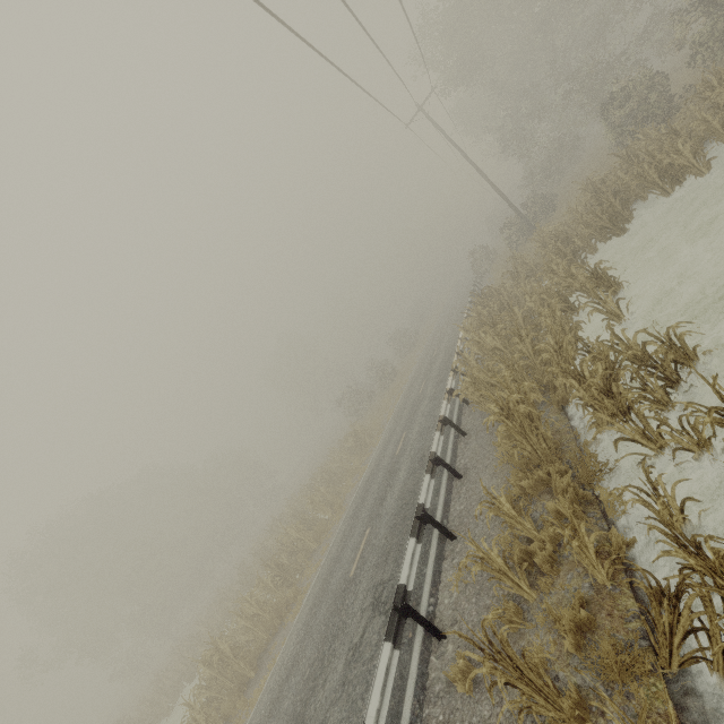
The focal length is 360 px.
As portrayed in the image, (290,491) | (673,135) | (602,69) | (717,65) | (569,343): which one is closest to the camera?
(569,343)

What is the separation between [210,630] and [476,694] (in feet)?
77.2

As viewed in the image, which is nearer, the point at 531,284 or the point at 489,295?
the point at 531,284

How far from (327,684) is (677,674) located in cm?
654

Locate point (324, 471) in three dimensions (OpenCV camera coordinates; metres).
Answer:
(-2.52, 7.27, 24.09)

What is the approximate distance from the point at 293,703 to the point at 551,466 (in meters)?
7.74

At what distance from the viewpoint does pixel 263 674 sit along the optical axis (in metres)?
11.7

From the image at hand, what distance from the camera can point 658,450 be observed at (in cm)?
529

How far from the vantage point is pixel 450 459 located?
416 inches

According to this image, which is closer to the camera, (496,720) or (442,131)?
(496,720)

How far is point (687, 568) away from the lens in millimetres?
3697

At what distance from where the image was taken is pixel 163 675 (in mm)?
23047

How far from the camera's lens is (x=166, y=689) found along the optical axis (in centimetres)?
2061

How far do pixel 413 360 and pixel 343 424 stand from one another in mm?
19210

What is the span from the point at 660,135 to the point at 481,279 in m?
22.5

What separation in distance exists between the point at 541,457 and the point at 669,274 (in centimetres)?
688

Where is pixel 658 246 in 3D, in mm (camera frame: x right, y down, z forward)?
(8780, -3428, 10703)

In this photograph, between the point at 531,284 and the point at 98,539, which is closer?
the point at 531,284

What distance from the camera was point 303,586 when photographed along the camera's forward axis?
14656 millimetres

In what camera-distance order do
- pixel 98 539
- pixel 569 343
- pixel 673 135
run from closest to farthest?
1. pixel 569 343
2. pixel 673 135
3. pixel 98 539

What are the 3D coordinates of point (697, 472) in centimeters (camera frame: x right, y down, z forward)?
(484, 159, 522)
